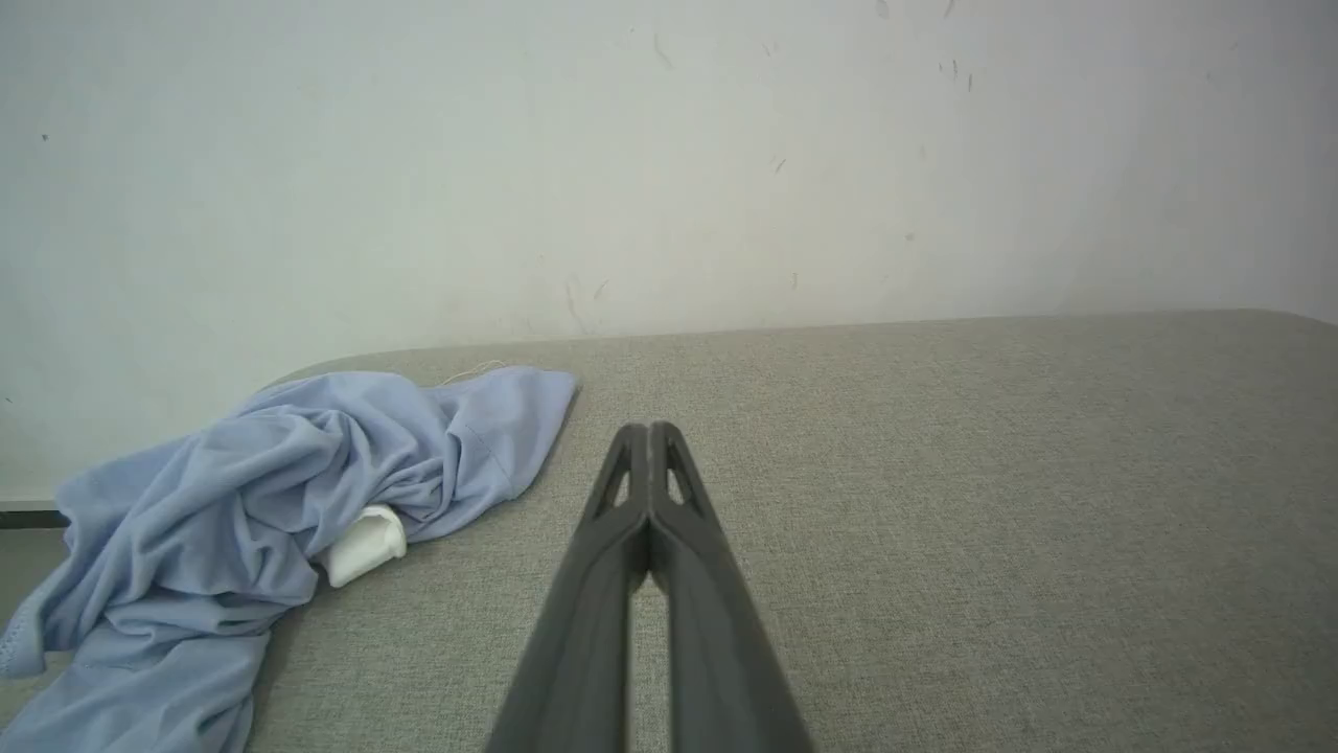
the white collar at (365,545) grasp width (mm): 25
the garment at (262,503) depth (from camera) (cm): 23.6
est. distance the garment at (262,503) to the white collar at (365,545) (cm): 5.0
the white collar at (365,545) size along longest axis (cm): 4.4
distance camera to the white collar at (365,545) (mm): 255
